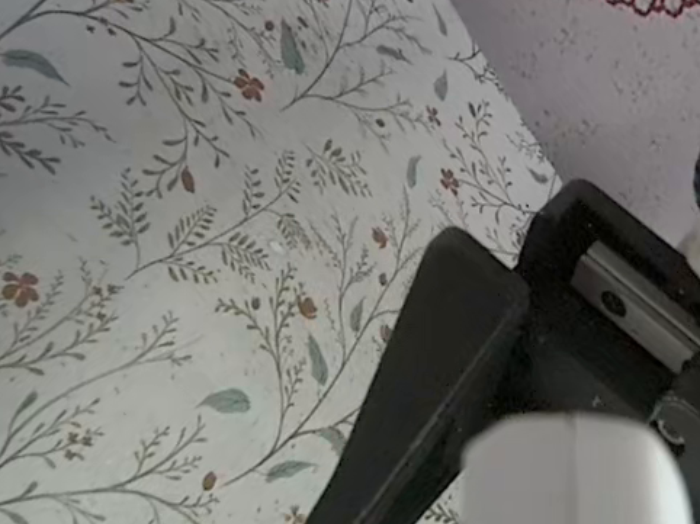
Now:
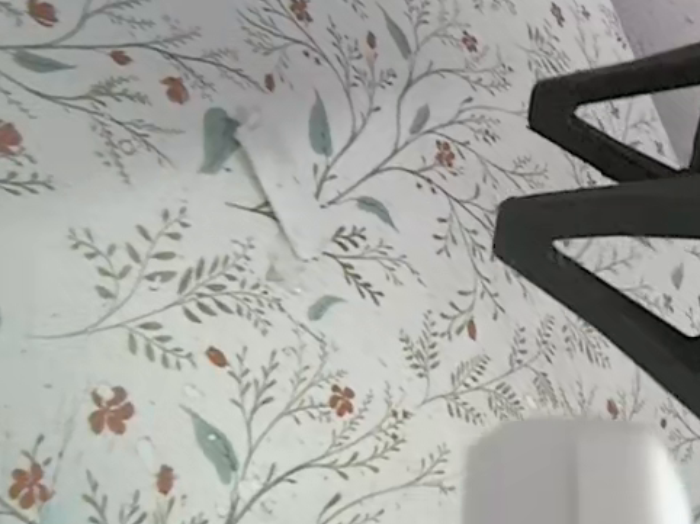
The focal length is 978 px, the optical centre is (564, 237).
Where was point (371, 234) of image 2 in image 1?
[30, 93]
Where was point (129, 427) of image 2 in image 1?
out of view
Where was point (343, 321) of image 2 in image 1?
[6, 199]
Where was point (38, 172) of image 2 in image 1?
out of view
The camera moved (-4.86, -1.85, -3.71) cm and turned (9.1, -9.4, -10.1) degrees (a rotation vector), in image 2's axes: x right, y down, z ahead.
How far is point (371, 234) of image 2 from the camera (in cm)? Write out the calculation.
In image 1: (30, 93)
Lens distortion: small, but non-square pixels can throw off triangulation
Depth ≈ 46.6 cm
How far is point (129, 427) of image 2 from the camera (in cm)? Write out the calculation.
In image 1: out of view, so can't triangulate
Depth ≈ 33.6 cm
